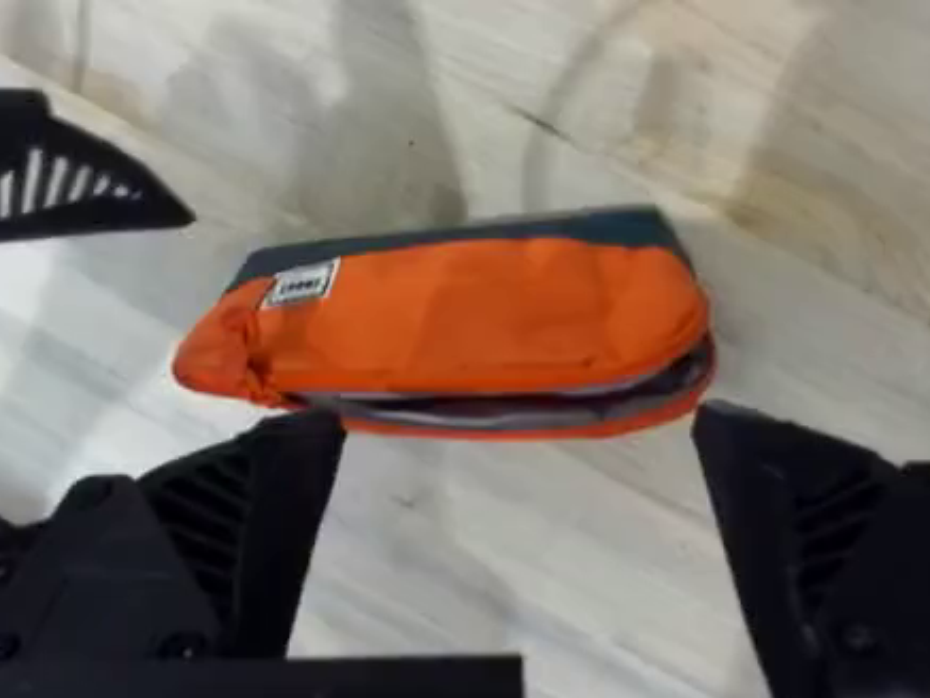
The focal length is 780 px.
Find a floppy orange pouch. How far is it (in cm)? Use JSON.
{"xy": [513, 328], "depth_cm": 27.5}
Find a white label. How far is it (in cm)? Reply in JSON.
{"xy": [301, 284], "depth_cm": 33.0}
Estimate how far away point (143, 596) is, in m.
0.116
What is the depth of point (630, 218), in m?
0.324
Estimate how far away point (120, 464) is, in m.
0.461
